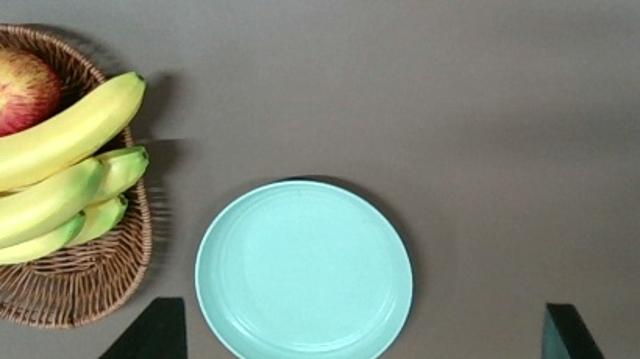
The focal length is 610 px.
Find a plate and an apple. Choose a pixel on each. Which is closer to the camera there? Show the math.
Plate: at (303, 277), depth ≈ 57.2 cm
Apple: at (5, 89), depth ≈ 46.9 cm
Compare the depths: 46.9 < 57.2
Closer to the camera: apple
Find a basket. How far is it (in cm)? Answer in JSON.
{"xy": [64, 289], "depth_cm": 56.6}
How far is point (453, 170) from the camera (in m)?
0.552
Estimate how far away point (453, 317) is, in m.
0.583
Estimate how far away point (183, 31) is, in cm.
52.9
